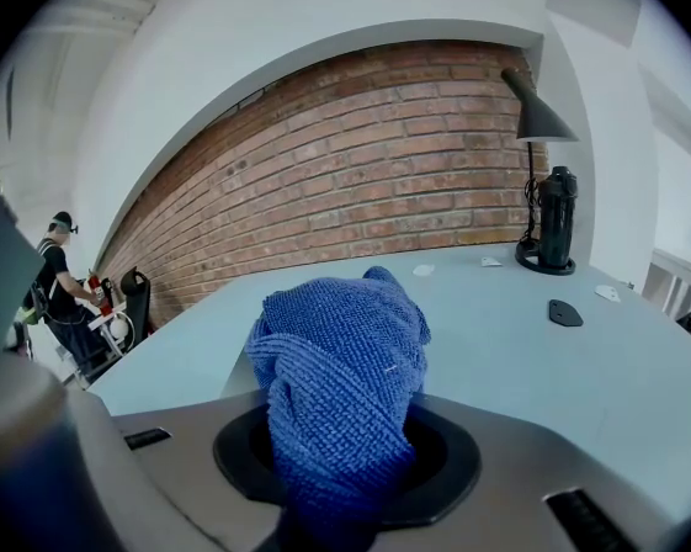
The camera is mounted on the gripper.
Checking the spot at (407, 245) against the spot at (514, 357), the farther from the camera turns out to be the spot at (407, 245).
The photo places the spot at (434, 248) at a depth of 57 cm.
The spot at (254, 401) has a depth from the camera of 7 cm.
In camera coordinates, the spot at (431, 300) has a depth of 31 cm.
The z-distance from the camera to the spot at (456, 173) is 47 cm.
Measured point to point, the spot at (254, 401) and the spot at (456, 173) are 66 cm apart.
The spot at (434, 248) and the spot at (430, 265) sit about 16 cm from each other.
